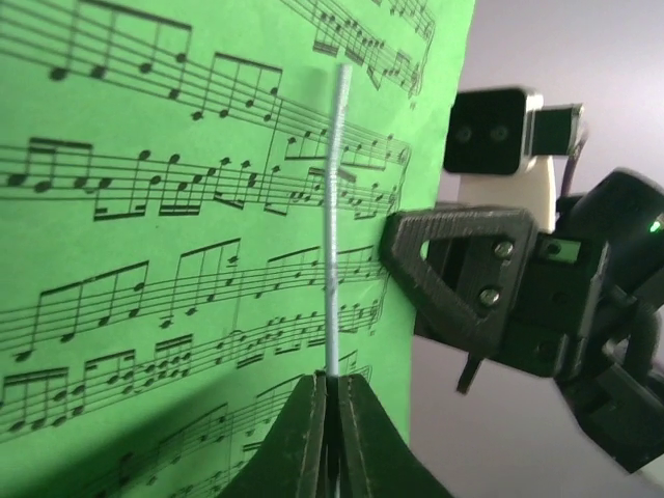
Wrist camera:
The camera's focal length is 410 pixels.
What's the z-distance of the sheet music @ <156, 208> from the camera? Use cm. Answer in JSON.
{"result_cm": 7.2}

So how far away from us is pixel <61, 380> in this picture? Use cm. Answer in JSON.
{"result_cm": 6.8}

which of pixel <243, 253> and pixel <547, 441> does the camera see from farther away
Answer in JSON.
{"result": "pixel <547, 441>"}

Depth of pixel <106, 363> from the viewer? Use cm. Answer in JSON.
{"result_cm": 7.4}

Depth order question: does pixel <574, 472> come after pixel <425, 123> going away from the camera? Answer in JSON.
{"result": true}

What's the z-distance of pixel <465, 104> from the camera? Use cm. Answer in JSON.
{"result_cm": 20.2}

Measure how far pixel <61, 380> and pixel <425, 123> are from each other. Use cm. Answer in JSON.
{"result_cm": 12.5}

